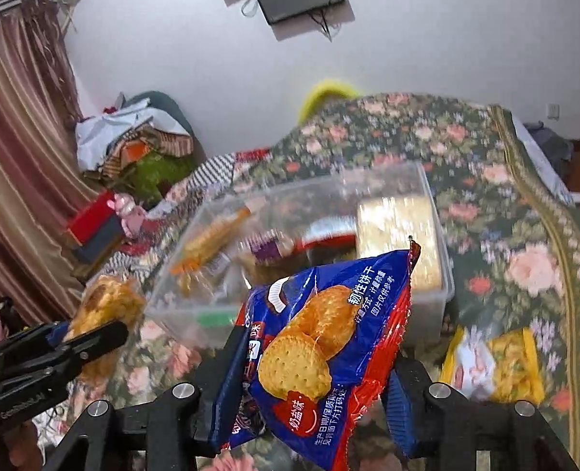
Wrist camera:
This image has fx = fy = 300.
Q: How much distance separates the camera from point x=183, y=405? A rough figure will do.
A: Approximately 66 mm.
Q: Can you tell if point x=530, y=368 is closer to the camera than point x=527, y=149? (yes/no)
A: yes
Q: depth of point x=69, y=286
A rough figure will do.
A: Looks like 1453 mm.
Q: Give me the direct distance from point x=337, y=455 to point x=135, y=103. A rough figure will do.
A: Straight line: 2121 mm.
Q: By what amount is point x=158, y=238 deeper than point x=337, y=455? A rough figure will do.
A: Close to 912 mm.
Q: What's the as-the-crow-flies distance from point x=527, y=149 to point x=158, y=238? A rough figure will do.
A: Around 1102 mm.
